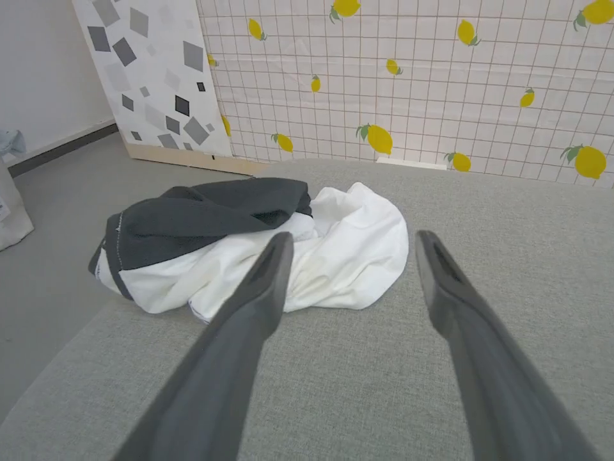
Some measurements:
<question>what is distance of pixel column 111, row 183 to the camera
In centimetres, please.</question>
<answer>It's roughly 135.5 cm from the lens.</answer>
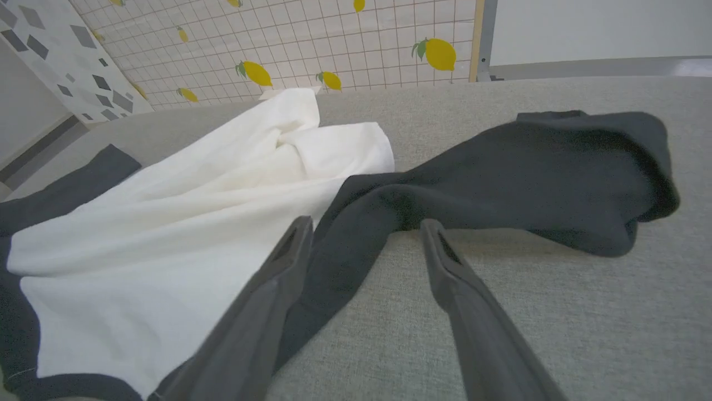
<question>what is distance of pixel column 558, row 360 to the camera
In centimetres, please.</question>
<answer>It's roughly 12.6 cm from the lens.</answer>
